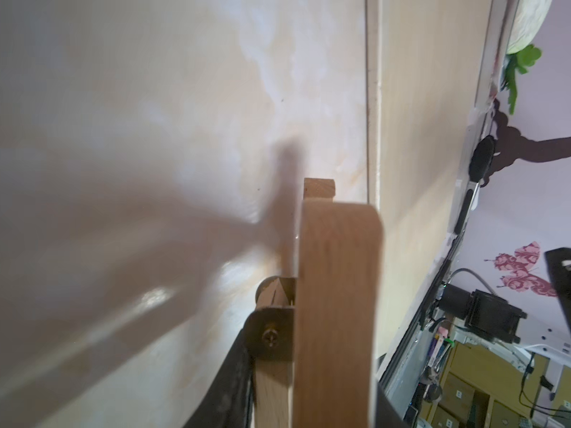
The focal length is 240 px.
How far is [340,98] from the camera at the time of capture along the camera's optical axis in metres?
0.125

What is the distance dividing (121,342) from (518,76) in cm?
87.9

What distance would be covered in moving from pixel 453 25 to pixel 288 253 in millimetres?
255

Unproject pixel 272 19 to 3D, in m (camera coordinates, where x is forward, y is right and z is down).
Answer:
(0.085, -0.005, -0.066)

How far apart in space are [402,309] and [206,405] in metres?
0.385

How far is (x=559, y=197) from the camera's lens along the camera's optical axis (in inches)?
23.70

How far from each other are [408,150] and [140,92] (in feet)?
0.700

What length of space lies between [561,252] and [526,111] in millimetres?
600

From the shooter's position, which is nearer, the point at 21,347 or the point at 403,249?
the point at 21,347

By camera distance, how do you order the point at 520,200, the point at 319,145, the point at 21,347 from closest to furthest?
1. the point at 21,347
2. the point at 319,145
3. the point at 520,200

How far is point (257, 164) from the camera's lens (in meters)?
0.098

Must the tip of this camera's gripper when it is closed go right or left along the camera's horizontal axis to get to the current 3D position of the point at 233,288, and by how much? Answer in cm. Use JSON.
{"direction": "left", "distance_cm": 2.4}

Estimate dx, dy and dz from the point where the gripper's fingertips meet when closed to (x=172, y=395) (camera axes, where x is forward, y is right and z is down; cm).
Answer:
(0.3, -4.7, 2.1)

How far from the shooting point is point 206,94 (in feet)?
0.249

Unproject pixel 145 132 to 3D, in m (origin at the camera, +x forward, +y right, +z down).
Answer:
(0.067, -0.039, -0.022)

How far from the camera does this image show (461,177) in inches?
18.28

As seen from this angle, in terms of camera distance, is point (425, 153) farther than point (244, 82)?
Yes

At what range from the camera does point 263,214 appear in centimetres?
10.9

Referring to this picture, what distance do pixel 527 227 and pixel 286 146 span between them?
890mm

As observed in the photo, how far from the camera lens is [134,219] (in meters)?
0.072

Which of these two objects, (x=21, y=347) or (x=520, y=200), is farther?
(x=520, y=200)

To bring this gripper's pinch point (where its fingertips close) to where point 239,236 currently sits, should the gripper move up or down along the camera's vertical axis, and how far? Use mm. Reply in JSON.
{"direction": "up", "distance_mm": 39}

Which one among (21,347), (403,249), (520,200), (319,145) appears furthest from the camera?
(520,200)

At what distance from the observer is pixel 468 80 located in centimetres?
31.4

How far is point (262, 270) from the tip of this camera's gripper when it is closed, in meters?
0.033

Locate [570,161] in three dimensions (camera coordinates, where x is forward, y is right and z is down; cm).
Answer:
(56.5, 69.1, -11.8)

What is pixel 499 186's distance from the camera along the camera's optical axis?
67.8 centimetres
